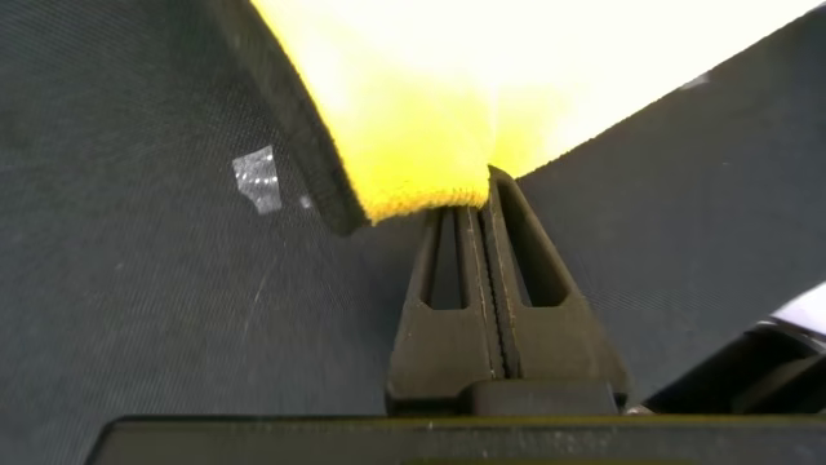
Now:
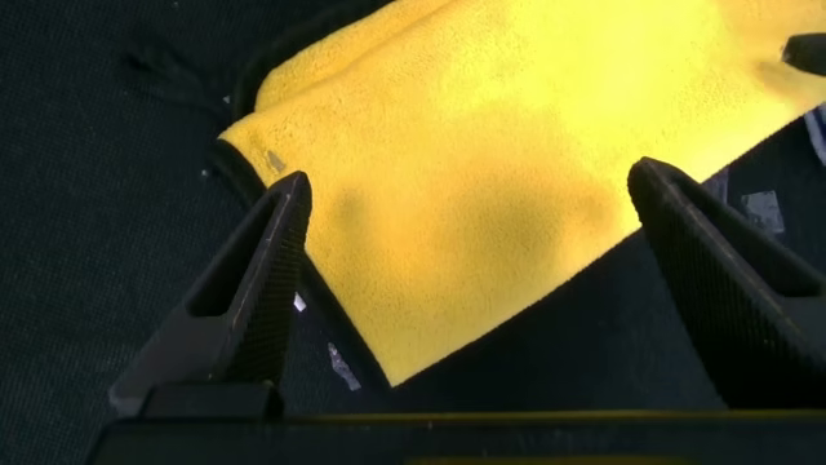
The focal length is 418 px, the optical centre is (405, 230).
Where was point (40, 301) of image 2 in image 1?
out of view
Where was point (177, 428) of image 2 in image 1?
on the gripper
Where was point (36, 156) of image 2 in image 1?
out of view
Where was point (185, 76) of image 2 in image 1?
out of view
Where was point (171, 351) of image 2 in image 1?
on the gripper
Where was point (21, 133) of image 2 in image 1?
out of view
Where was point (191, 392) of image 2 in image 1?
on the gripper
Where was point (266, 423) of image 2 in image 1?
on the gripper
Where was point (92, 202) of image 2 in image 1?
out of view
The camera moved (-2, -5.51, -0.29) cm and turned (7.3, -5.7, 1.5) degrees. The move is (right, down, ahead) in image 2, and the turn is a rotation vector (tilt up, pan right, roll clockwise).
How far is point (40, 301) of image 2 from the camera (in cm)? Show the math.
Match in image 1: out of view, so can't triangulate
Estimated depth ≈ 16.1 cm
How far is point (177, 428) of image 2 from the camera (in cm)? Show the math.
Match in image 1: it moves with the camera, so can't triangulate
Estimated depth ≈ 5.6 cm
